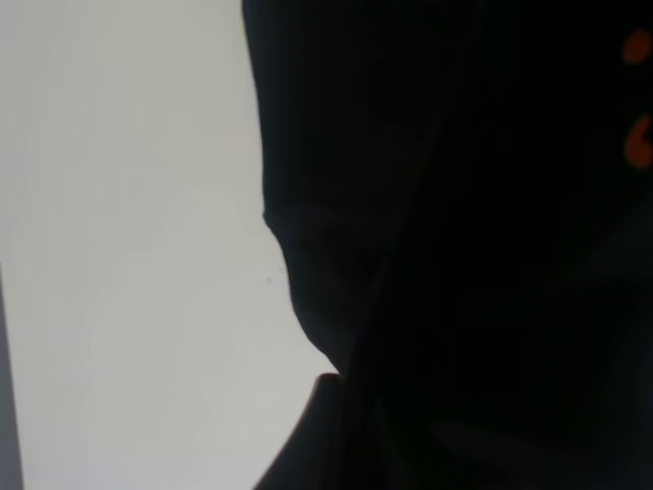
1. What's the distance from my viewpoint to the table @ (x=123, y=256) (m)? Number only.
0.329
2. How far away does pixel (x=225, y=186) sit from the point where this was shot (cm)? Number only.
28.1
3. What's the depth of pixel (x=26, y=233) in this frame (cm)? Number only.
36.2
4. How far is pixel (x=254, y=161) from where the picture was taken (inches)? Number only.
10.6
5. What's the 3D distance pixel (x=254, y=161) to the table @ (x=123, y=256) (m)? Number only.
0.106
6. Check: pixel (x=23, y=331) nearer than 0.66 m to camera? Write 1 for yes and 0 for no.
1
